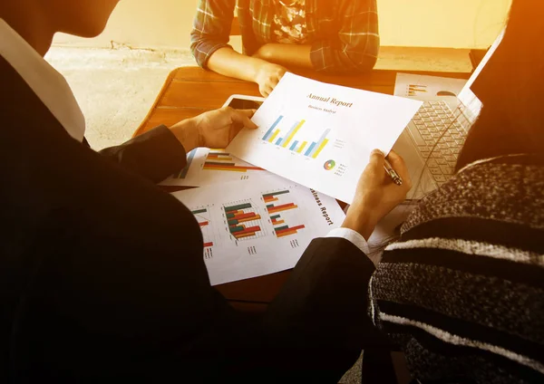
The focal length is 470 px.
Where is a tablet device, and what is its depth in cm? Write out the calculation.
Position in the image: (244, 101)
Edge pixels: (223, 104), (264, 100)
Span in pixels = √((264 − 223)² + (104 − 100)²) = 41 px
Real span ≈ 9.8 cm
Depth = focal length × real span / span in pixels = 470 × 9.8 / 41 = 112.3 cm
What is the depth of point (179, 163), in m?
0.950
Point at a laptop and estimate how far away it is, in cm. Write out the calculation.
Position in the image: (440, 134)
Edge pixels: (407, 197), (503, 31)
Span in pixels = √((503 − 407)² + (197 − 31)²) = 192 px
Real span ≈ 40.0 cm
Depth = focal length × real span / span in pixels = 470 × 40.0 / 192 = 97.9 cm
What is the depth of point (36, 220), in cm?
50.0
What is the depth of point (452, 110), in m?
1.057
